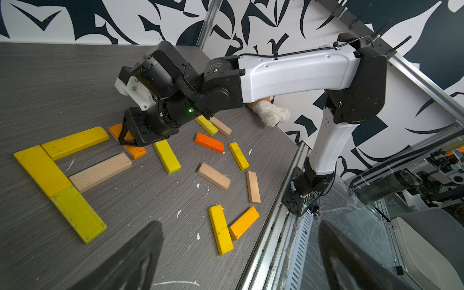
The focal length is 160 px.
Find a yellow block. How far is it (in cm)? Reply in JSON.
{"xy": [61, 147], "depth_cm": 29.0}
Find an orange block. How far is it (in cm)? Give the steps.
Position in the image: (203, 140)
Opposite edges: (196, 137), (223, 148)
Span in pixels = √((223 - 196)² + (148 - 137)²) = 29 px
Physical span ≈ 8.9 cm
Depth = focal length · physical span / span in pixels = 160 · 8.9 / 29 = 49.1 cm
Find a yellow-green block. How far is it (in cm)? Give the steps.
Position in the image: (84, 220)
Opposite edges: (61, 190), (97, 236)
Span in pixels = √((97 - 61)² + (236 - 190)²) = 58 px
Physical span ≈ 8.9 cm
Depth = focal length · physical span / span in pixels = 160 · 8.9 / 58 = 24.6 cm
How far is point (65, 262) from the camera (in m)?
0.227
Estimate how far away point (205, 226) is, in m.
0.353
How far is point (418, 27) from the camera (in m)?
0.508
